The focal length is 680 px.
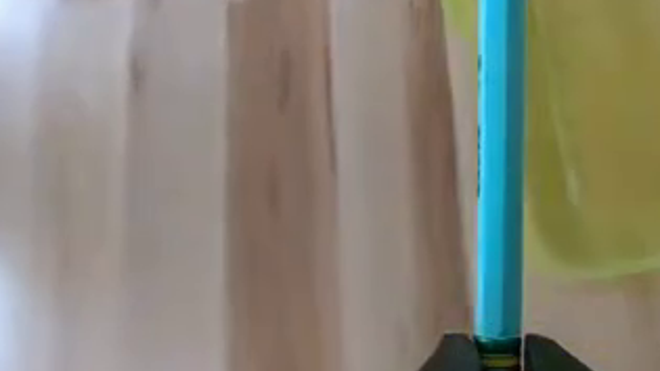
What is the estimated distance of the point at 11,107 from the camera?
311mm

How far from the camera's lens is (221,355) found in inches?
9.26

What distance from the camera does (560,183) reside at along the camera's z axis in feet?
0.689

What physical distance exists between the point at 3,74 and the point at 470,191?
0.212 meters

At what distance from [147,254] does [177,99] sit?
0.062 m

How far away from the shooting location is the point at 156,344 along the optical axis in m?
0.246

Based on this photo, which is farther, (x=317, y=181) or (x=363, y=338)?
(x=317, y=181)

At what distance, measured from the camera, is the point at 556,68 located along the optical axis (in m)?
0.224

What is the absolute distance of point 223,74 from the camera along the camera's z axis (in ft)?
0.906

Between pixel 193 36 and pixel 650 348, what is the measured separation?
0.682 ft

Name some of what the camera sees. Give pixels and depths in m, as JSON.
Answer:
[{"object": "blue pencil", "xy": [503, 101], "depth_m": 0.093}]

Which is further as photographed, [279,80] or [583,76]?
[279,80]

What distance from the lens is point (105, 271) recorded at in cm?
26.5

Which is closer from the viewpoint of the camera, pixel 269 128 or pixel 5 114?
pixel 269 128

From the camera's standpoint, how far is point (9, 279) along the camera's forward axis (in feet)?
0.920

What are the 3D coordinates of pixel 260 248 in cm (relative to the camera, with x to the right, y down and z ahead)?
(-2.3, 2.2, 24.4)

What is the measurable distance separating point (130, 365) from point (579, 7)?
0.199 metres

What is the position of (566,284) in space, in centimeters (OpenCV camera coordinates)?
(7.3, 3.0, 19.9)
